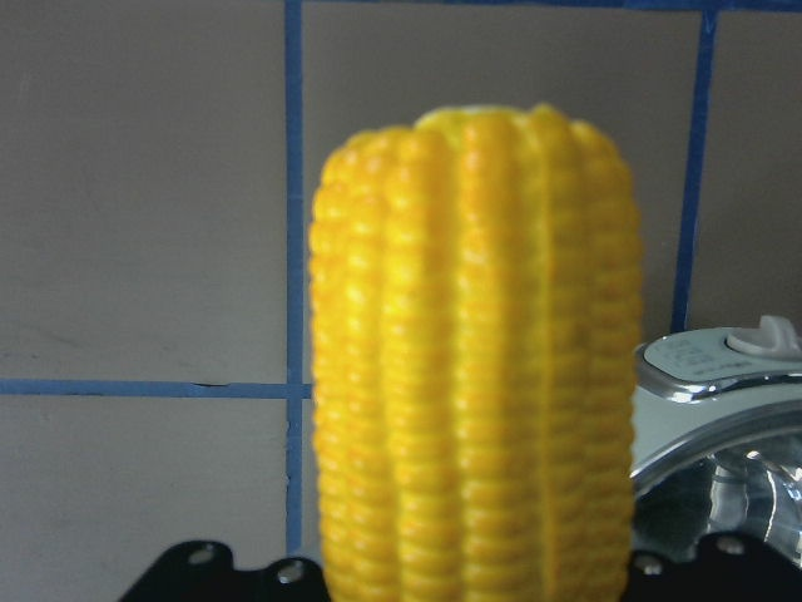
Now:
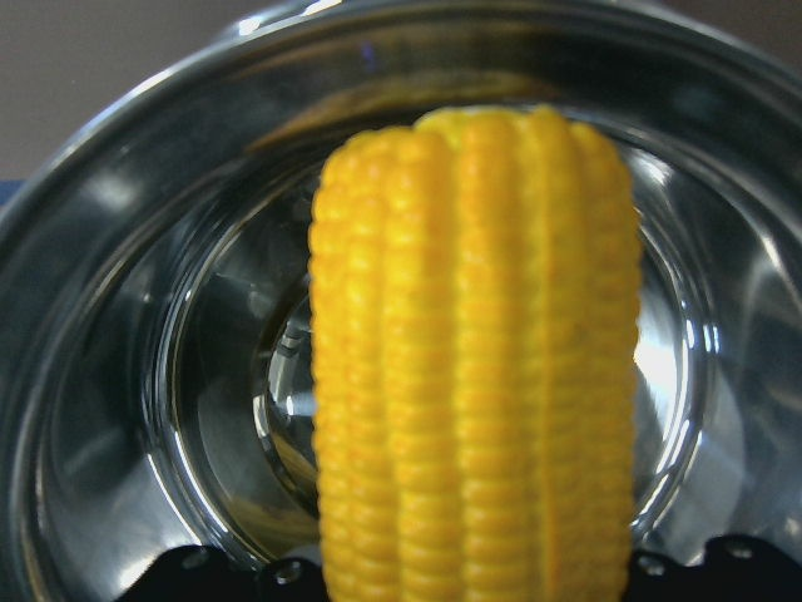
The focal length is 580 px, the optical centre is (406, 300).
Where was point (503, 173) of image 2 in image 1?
moved
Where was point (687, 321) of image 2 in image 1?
out of view
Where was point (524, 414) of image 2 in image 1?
moved
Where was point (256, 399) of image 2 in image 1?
hidden
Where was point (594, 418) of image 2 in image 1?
moved
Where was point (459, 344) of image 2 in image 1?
moved
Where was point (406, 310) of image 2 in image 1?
moved
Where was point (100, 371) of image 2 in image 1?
hidden
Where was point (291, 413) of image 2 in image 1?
hidden
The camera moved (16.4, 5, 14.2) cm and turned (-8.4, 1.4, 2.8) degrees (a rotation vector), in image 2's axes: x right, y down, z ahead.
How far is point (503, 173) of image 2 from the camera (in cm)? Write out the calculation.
Same point in image 1: it moved, so can't triangulate
Estimated depth ≈ 8.8 cm
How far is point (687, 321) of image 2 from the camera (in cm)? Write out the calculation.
Same point in image 1: out of view, so can't triangulate
Estimated depth ≈ 19.9 cm
